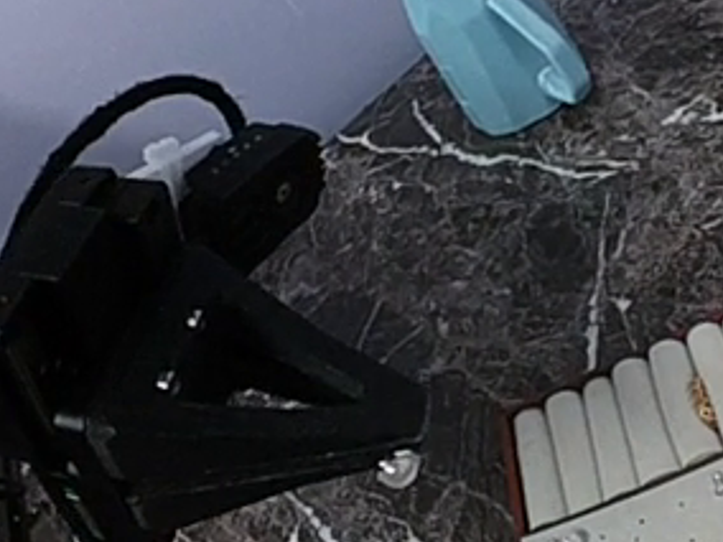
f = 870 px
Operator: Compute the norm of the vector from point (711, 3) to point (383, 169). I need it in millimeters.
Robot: approx. 242 mm
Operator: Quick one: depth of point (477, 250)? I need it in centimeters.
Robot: approx. 46.5 cm
